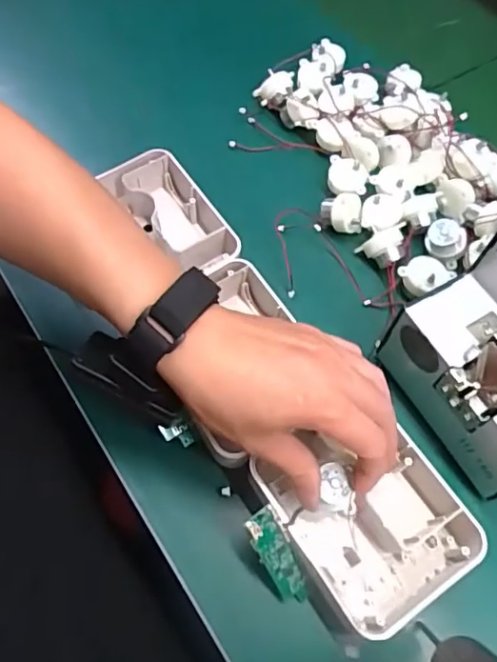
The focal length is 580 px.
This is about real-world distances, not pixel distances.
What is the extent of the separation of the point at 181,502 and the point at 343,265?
0.23 m

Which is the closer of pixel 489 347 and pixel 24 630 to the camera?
pixel 489 347

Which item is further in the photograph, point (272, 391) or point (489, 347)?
point (489, 347)

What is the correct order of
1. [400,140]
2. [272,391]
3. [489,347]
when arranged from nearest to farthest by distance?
[272,391] → [489,347] → [400,140]

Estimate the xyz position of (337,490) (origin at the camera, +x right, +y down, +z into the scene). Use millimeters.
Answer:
(53, 94, 356)

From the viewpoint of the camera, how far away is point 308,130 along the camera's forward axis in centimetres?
52.6

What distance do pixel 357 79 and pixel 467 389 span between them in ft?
1.07

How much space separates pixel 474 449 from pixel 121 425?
0.24m

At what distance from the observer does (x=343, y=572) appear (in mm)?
382

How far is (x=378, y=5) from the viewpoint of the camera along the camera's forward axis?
0.82 m

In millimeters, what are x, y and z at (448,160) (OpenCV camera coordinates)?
(169, -147, 494)

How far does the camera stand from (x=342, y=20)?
0.88 metres

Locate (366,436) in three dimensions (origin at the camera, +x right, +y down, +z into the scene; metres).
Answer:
(0.062, 0.056, 0.317)

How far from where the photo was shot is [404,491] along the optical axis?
0.43m

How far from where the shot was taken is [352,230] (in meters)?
0.48

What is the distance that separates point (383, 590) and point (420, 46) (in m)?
0.69

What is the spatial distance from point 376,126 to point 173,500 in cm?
36.3

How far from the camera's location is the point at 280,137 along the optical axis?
21.37 inches

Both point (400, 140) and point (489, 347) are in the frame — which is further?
point (400, 140)

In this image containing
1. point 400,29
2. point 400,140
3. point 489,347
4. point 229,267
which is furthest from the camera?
point 400,29

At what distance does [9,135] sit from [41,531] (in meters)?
0.33

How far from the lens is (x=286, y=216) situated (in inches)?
19.18

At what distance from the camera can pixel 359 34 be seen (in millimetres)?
868
